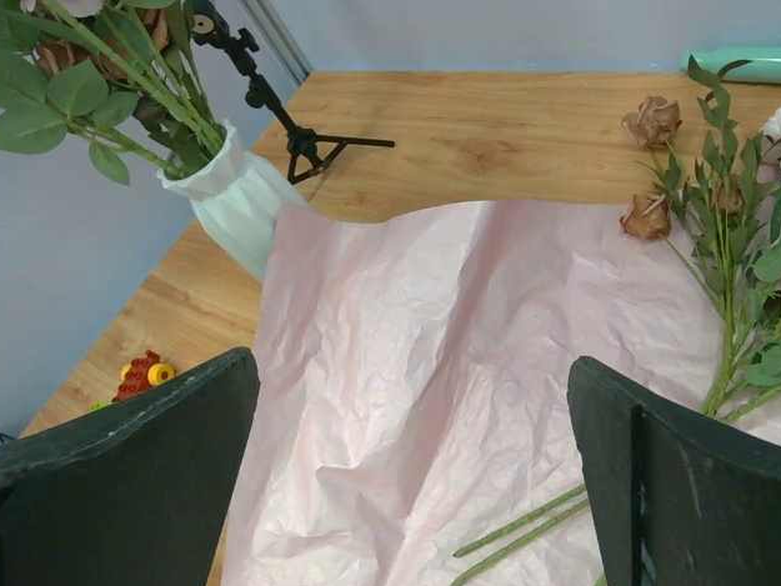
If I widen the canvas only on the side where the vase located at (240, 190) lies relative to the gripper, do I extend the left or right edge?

left

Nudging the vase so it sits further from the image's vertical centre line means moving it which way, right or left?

left

